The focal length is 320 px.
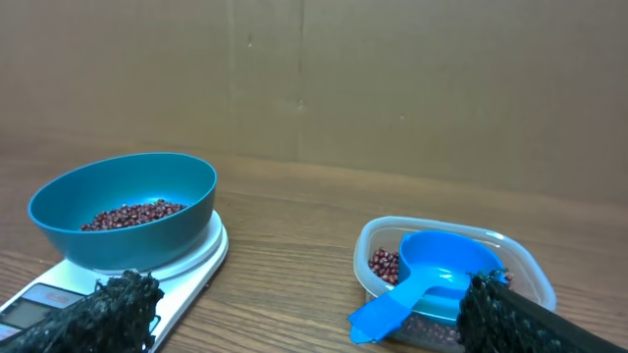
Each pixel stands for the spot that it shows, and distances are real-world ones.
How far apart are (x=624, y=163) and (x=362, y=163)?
1.383 feet

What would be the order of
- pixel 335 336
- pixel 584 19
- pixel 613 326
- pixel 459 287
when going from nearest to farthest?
1. pixel 459 287
2. pixel 335 336
3. pixel 613 326
4. pixel 584 19

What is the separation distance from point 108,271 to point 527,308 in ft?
1.035

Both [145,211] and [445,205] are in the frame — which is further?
[445,205]

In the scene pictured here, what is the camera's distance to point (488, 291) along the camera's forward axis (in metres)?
0.084

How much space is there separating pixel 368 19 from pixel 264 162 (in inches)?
12.73

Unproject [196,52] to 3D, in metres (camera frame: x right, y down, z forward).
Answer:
(-0.220, -0.235, 0.609)

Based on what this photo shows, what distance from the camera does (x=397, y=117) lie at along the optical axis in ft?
1.869

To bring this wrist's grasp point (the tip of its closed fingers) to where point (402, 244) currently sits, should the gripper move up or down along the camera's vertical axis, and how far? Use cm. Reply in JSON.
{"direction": "down", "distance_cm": 3.0}

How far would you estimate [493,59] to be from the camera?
49.8 centimetres

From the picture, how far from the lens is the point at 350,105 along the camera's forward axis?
1.909ft

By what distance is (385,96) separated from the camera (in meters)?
0.561

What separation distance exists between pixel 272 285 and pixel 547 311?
0.301 meters

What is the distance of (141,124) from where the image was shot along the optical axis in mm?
706

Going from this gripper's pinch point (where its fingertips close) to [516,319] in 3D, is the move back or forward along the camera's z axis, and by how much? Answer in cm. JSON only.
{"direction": "back", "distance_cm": 2.3}

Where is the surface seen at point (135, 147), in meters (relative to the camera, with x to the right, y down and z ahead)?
(-0.385, -0.060, 0.696)

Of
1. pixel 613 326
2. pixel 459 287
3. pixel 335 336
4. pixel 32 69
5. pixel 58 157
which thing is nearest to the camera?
pixel 459 287

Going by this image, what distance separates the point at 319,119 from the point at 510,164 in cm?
34.9

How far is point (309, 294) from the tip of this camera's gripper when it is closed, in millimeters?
254

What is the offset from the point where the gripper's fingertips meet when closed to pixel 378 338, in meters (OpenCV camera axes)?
(0.043, 0.069, 0.106)

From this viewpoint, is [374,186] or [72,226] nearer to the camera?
[72,226]

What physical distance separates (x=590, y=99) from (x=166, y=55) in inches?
29.18

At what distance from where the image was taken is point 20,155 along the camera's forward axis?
63.1cm

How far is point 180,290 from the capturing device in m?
0.302

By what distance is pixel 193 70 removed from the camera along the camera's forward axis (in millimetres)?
626

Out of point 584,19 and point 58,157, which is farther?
point 58,157

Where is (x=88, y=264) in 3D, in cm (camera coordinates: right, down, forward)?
(-19.3, 7.8, 27.3)
